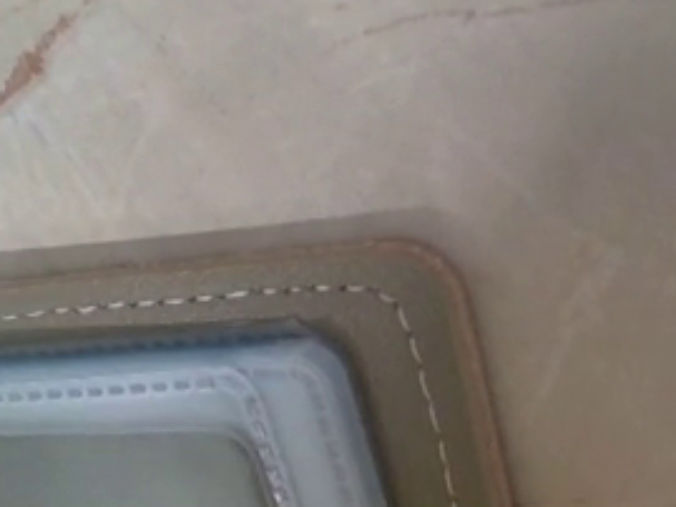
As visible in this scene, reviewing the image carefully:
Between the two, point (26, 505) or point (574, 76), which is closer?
point (574, 76)

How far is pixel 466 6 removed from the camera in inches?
2.56

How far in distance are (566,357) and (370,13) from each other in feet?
0.091

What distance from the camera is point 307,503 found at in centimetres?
8.0

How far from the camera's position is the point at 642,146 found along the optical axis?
63 millimetres

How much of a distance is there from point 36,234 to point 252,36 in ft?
0.098

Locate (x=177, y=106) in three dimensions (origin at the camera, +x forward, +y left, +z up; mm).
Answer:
(78, 12, 11)

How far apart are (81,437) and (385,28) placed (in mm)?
44

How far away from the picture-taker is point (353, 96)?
7.1cm

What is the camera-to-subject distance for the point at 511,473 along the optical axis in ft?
0.255

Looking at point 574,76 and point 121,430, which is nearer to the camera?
point 574,76

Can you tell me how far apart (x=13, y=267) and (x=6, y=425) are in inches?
0.56

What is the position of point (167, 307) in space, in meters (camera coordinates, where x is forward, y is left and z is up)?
(0.083, 0.014, -0.005)

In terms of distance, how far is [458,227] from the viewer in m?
0.071

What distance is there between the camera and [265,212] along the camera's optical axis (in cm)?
7.8

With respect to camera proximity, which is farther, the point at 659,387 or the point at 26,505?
the point at 26,505

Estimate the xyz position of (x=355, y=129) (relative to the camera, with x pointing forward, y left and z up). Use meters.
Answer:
(0.072, -0.001, 0.009)

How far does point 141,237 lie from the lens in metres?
0.085

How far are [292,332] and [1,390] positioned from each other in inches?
1.13

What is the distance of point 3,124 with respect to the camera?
3.39 inches

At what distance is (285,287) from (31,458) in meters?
0.031
